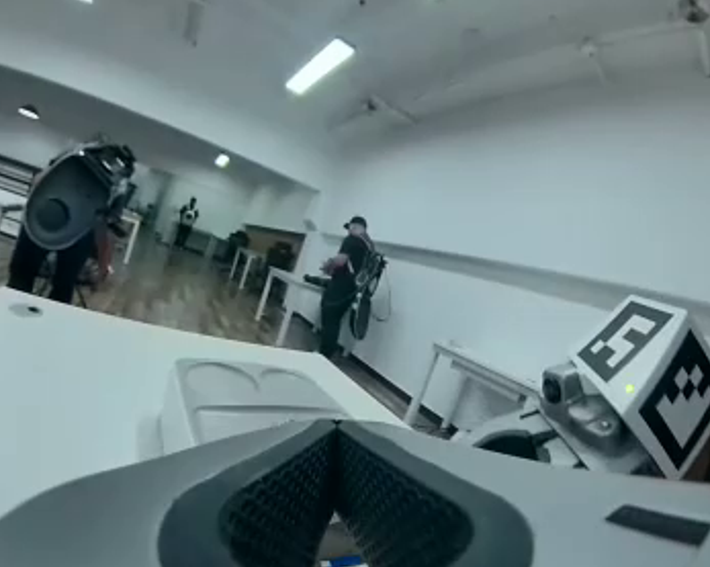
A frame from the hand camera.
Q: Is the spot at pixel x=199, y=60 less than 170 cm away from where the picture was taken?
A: no
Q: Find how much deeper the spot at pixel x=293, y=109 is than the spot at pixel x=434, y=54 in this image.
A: The extra depth of the spot at pixel x=293, y=109 over the spot at pixel x=434, y=54 is 166 cm.
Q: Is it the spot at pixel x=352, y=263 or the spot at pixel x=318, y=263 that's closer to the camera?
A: Comparing the spot at pixel x=352, y=263 and the spot at pixel x=318, y=263, the smaller distance from the camera belongs to the spot at pixel x=352, y=263.
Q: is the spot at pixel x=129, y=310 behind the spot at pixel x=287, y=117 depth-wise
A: no
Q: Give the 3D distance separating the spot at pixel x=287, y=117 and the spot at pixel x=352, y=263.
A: The direct distance between the spot at pixel x=287, y=117 and the spot at pixel x=352, y=263 works out to 285 cm.
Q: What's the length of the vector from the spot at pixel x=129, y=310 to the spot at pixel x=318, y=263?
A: distance from the spot at pixel x=129, y=310 to the spot at pixel x=318, y=263 is roughly 267 cm
